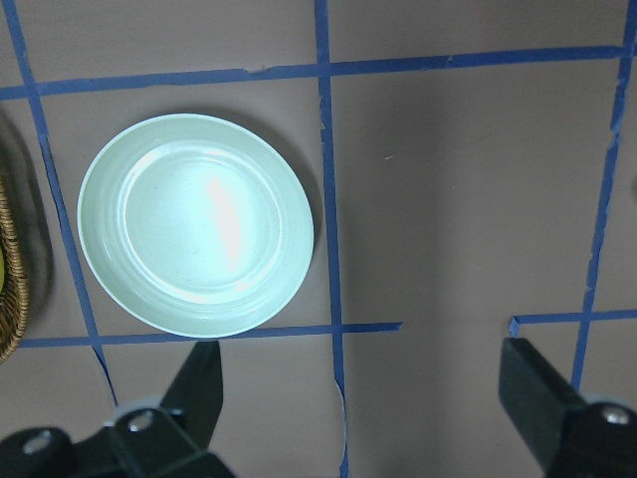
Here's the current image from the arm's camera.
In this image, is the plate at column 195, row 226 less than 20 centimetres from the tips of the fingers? no
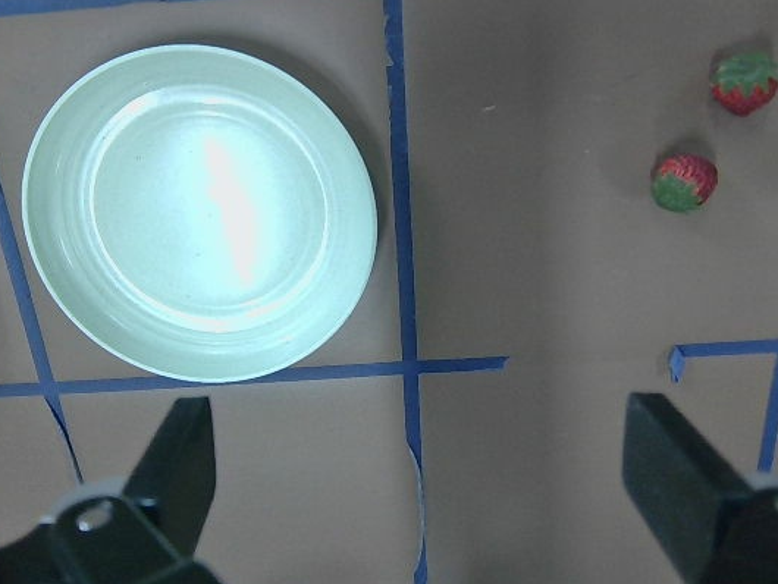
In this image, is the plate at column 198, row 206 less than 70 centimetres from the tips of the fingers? yes
